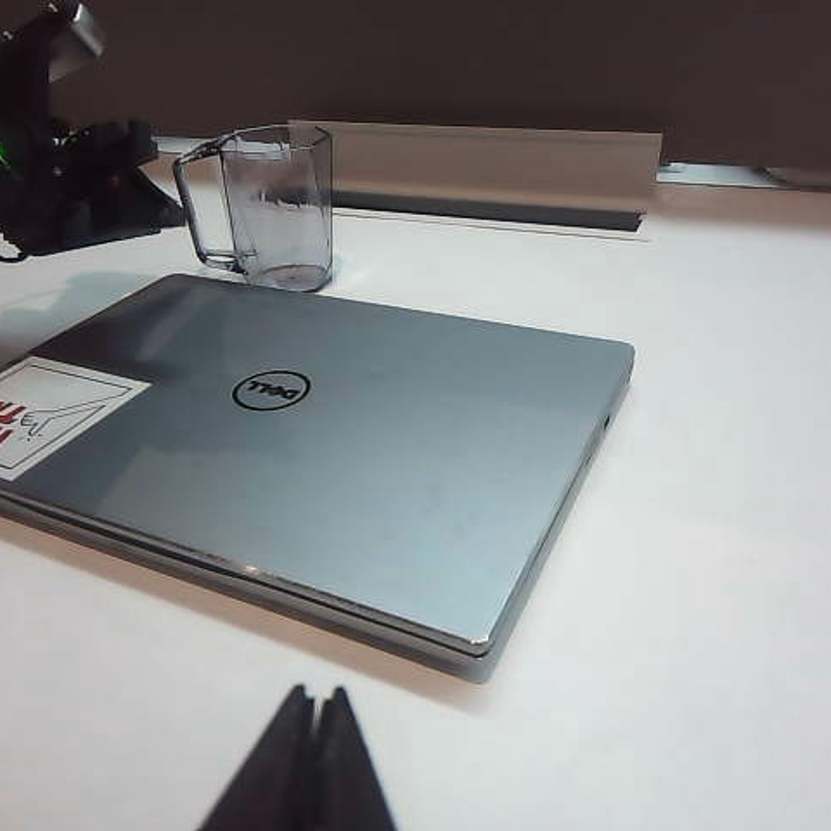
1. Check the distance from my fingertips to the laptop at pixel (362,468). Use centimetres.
My estimate: 25.2cm.
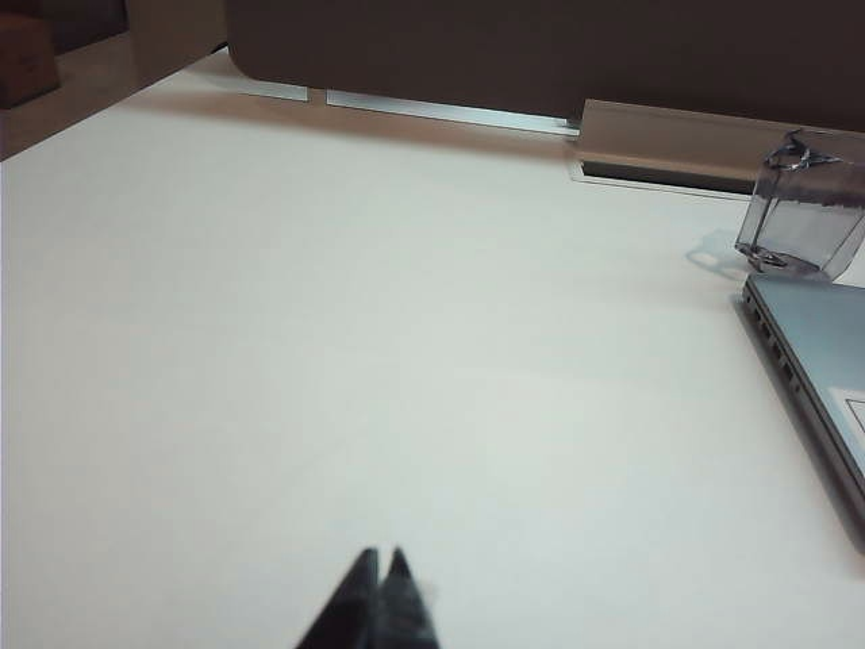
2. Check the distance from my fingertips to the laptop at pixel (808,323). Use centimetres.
My estimate: 38.7cm.
